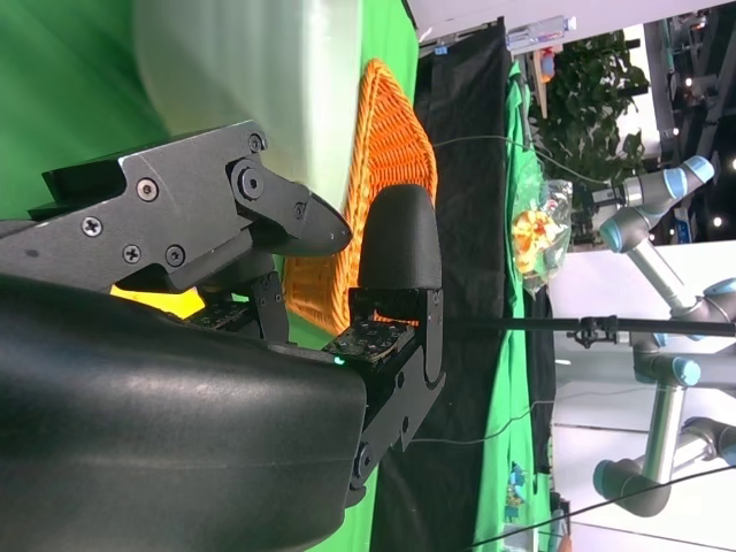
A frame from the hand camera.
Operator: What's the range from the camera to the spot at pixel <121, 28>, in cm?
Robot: About 27.6cm from the camera.
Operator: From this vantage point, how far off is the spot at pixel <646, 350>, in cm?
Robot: 131.8cm.
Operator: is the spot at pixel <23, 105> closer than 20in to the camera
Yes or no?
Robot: Yes.
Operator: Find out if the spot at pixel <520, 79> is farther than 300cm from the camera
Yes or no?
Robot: No.
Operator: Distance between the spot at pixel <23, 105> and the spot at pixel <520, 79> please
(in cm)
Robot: Close to 124.1cm.
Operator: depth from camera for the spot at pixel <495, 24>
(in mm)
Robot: About 1205mm from the camera.
